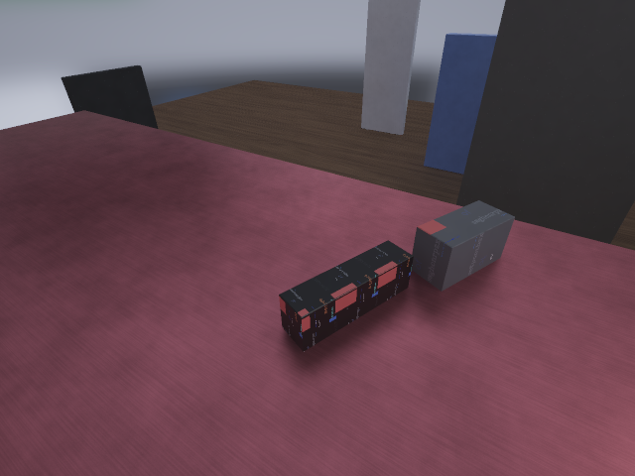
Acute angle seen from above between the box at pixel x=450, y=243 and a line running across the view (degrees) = 33
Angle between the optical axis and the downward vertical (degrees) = 55
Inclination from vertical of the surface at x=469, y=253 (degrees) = 0
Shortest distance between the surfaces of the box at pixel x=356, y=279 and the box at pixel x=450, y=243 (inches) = 1
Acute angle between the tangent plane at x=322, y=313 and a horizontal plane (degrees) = 90
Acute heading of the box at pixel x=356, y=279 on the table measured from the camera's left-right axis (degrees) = 37
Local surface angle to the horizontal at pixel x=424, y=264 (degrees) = 90
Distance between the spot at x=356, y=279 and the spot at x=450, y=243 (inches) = 4
